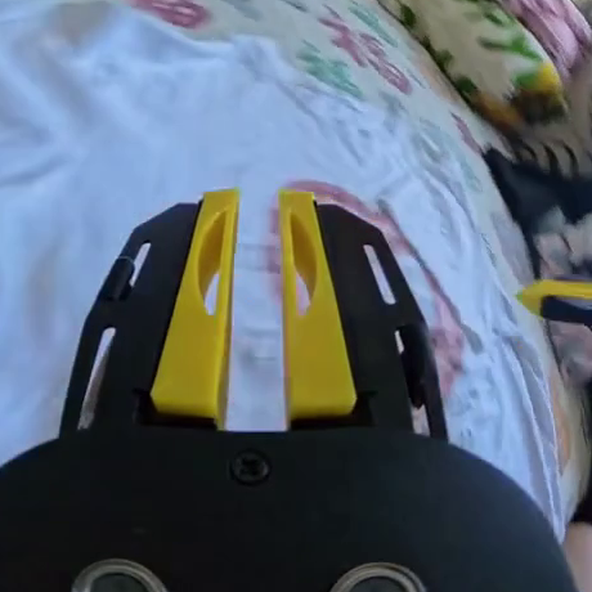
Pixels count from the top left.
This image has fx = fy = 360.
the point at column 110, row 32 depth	278 mm
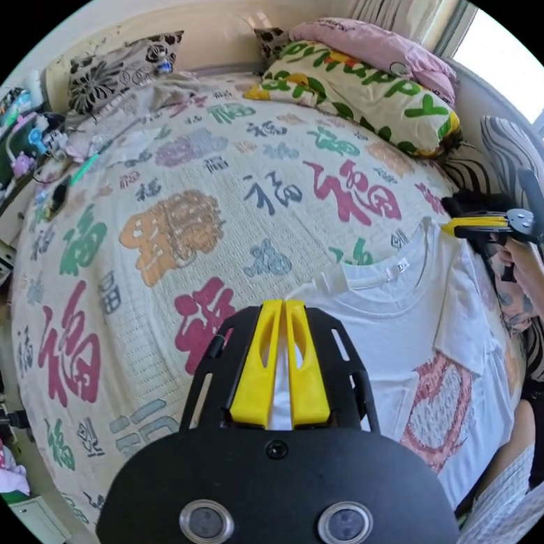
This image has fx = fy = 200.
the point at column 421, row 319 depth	323 mm
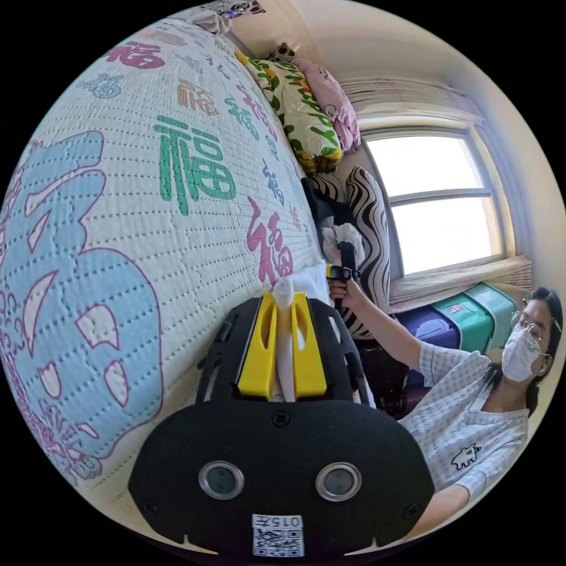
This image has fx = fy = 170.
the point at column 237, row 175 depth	188 mm
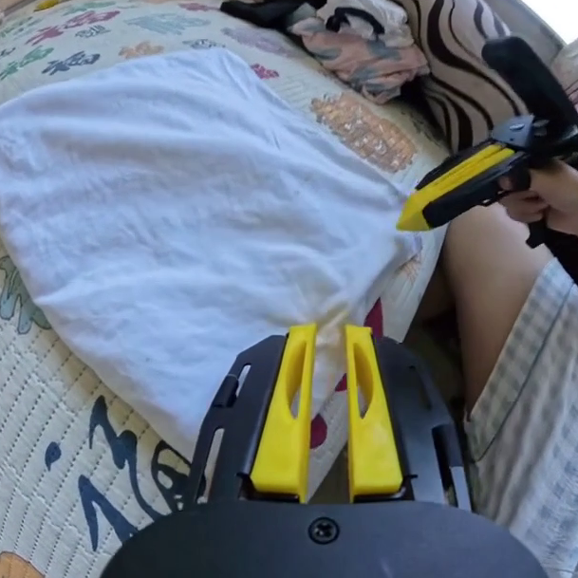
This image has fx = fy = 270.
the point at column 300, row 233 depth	254 mm
